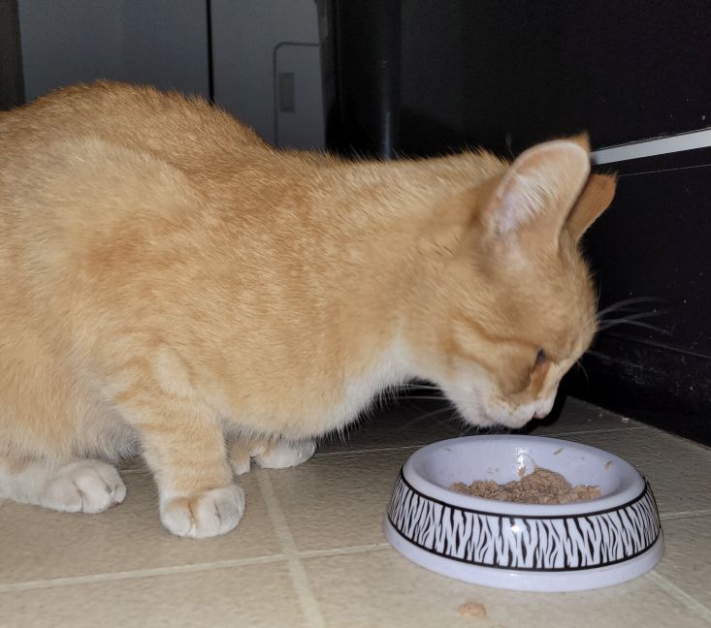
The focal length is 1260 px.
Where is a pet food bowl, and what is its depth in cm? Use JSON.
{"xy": [518, 526], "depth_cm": 68.2}
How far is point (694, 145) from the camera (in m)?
0.89
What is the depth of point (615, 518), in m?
0.69
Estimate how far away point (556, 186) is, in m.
0.70
